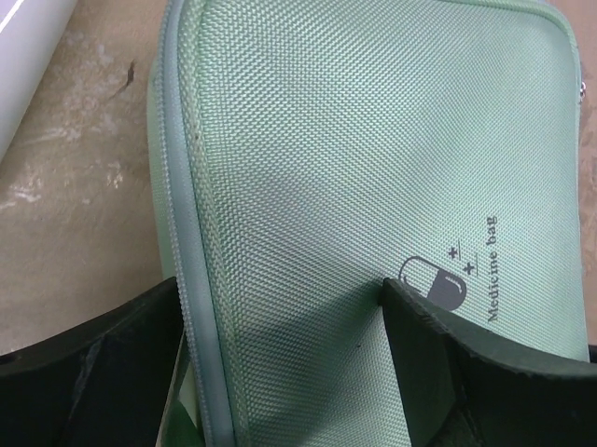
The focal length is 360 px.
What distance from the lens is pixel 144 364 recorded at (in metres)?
0.106

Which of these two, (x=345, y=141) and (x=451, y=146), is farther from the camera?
(x=451, y=146)

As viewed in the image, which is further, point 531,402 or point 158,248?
point 158,248

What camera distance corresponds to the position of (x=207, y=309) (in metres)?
0.109

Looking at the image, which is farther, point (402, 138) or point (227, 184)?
point (402, 138)

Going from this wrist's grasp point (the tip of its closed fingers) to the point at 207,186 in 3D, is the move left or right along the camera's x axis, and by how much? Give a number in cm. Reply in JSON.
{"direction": "left", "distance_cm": 2.2}

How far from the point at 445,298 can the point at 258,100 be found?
0.380 ft

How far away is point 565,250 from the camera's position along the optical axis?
20.3 centimetres

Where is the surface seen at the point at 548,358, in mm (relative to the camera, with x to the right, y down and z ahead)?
(48, 26, 71)

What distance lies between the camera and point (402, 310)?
0.122m

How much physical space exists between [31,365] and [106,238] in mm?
113

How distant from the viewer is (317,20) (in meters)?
0.129

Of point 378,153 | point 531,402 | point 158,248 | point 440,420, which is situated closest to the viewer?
point 531,402

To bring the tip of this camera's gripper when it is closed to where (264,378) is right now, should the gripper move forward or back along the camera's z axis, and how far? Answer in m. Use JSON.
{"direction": "back", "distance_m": 0.027}

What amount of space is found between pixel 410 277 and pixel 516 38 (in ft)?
0.425

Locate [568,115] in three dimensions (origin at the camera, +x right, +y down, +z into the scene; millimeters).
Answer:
(145, -61, 198)

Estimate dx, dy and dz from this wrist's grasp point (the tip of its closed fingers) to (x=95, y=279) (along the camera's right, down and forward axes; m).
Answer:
(-0.089, 0.001, 0.020)

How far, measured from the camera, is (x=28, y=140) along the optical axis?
0.505ft

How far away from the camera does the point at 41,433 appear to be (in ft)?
0.212

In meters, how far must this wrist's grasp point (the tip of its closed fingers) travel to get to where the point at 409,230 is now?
0.056

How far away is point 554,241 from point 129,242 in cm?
22.2

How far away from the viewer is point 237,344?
0.380 ft

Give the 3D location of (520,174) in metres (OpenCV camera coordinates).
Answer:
(0.109, -0.026, 0.181)

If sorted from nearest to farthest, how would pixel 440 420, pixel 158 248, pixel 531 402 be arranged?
pixel 531 402 → pixel 440 420 → pixel 158 248

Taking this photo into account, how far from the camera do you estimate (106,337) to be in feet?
0.284

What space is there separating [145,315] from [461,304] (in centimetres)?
13.4

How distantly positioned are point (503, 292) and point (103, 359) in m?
0.174
